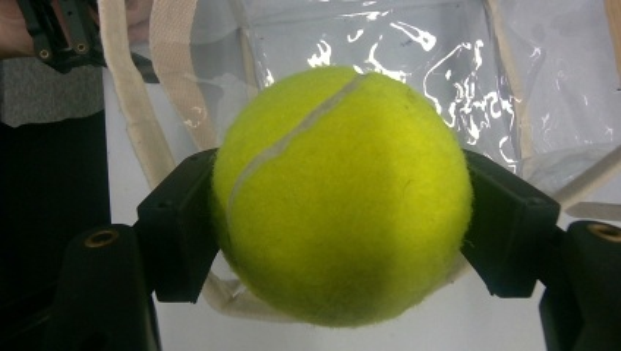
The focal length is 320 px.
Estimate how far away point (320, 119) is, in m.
0.072
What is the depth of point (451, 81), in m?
0.304
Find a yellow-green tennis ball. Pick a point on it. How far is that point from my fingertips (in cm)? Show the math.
Where the fingertips would meet: pixel (335, 193), depth: about 11.2 cm
Yellow-green tennis ball: pixel (341, 195), depth: about 6.9 cm
Forward = object depth - fingertip depth = 6.9 - 11.2 = -4.3 cm
Right of the fingertips: about -0.2 cm
Down from the fingertips: about -0.2 cm
Total distance = sqrt(forward^2 + right^2 + down^2) = sqrt((-4.3)^2 + (-0.2)^2 + (-0.2)^2) = 4.3 cm
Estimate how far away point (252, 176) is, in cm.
7.2
